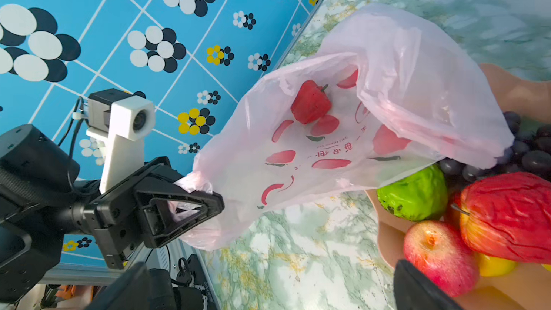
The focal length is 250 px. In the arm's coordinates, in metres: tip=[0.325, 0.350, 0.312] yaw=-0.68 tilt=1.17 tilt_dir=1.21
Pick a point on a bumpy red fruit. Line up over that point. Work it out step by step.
Bumpy red fruit: pixel (518, 226)
Where the gripper would land: (419, 299)
Gap right in the picture ≈ 0.100 m
Gap up in the picture ≈ 0.037 m
Picture right, in the arm's axes = (cos(yaw), sin(yaw)) = (cos(-0.68), sin(-0.68)) = (0.778, -0.629)
Picture up, in the arm's axes = (-sin(yaw), cos(yaw)) = (0.629, 0.778)
Move = gap right × picture right + gap up × picture up = 0.100 × (0.778, -0.629) + 0.037 × (0.629, 0.778) = (0.101, -0.034) m
Target = tip + move = (0.325, 0.350) + (0.101, -0.034) = (0.426, 0.316) m
Length of the move = √(0.101² + (-0.034)²) = 0.107 m
Lined up to begin with (within 0.02 m)? 0.107 ≥ 0.02, so no
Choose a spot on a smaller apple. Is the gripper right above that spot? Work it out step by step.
Smaller apple: pixel (436, 250)
Where the gripper would land: (419, 299)
Gap right in the picture ≈ 0.042 m
Gap up in the picture ≈ 0.033 m
Picture right, in the arm's axes = (cos(yaw), sin(yaw)) = (cos(-0.68), sin(-0.68)) = (0.778, -0.629)
Picture up, in the arm's axes = (-sin(yaw), cos(yaw)) = (0.629, 0.778)
Move = gap right × picture right + gap up × picture up = 0.042 × (0.778, -0.629) + 0.033 × (0.629, 0.778) = (0.053, -0.001) m
Target = tip + move = (0.325, 0.350) + (0.053, -0.001) = (0.378, 0.349) m
Length of the move = √(0.053² + (-0.001)²) = 0.053 m
Lined up (within 0.02 m)? 0.053 ≥ 0.02, so no
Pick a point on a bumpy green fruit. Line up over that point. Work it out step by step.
Bumpy green fruit: pixel (414, 198)
Where the gripper would land: (419, 299)
Gap right in the picture ≈ 0.038 m, ignoring height (the point only appears left of the landing spot because of the viewpoint)
Gap up in the picture ≈ 0.081 m
Picture right, in the arm's axes = (cos(yaw), sin(yaw)) = (cos(-0.68), sin(-0.68)) = (0.778, -0.629)
Picture up, in the arm's axes = (-sin(yaw), cos(yaw)) = (0.629, 0.778)
Move = gap right × picture right + gap up × picture up = 0.038 × (0.778, -0.629) + 0.081 × (0.629, 0.778) = (0.081, 0.039) m
Target = tip + move = (0.325, 0.350) + (0.081, 0.039) = (0.406, 0.389) m
Length of the move = √(0.081² + 0.039²) = 0.090 m
Lined up to begin with (within 0.02 m)? 0.090 ≥ 0.02, so no
